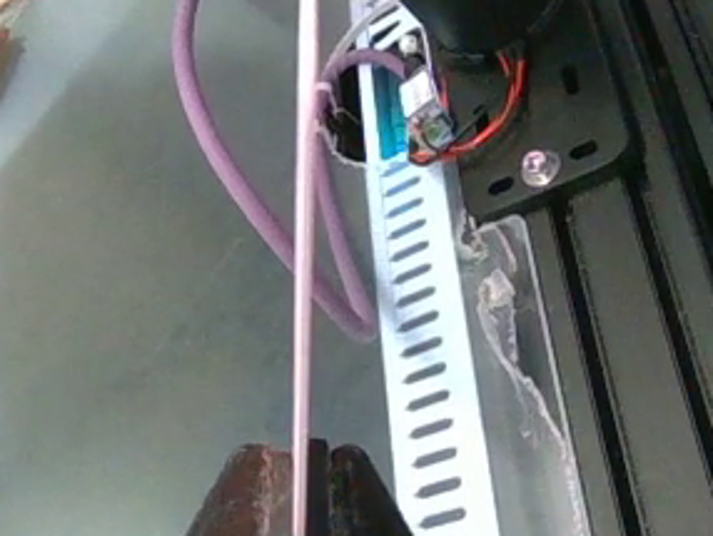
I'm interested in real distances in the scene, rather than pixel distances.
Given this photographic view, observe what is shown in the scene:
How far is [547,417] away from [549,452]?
1.2cm

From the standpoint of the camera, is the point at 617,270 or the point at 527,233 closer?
the point at 617,270

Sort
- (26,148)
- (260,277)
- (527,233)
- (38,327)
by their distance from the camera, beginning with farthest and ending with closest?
(26,148), (38,327), (260,277), (527,233)

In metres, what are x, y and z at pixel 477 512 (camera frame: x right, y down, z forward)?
(0.041, 0.082, 0.348)

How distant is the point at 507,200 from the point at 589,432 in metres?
0.10

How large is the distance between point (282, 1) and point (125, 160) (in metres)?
0.13

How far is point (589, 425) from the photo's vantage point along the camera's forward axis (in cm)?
33.5

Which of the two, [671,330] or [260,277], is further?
[260,277]

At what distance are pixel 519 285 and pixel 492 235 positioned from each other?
1.03 inches

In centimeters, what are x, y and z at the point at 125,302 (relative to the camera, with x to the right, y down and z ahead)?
(-12.2, 1.8, 51.0)

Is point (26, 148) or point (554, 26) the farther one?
point (26, 148)

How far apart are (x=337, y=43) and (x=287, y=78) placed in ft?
0.11

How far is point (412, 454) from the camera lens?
14.62 inches

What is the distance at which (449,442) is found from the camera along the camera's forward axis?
0.36 meters

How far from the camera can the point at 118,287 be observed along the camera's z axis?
1.711ft

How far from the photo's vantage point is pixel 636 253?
1.147 feet

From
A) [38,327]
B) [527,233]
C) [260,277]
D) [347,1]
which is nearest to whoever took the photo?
[527,233]

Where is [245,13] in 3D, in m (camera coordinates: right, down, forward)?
(-0.065, -0.150, 0.559)

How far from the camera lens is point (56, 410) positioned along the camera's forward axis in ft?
1.67

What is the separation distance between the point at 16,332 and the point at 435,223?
0.922ft

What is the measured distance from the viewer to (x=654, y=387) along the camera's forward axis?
1.077ft

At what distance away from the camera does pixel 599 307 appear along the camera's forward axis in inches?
13.80

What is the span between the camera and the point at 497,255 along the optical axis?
38.3 centimetres
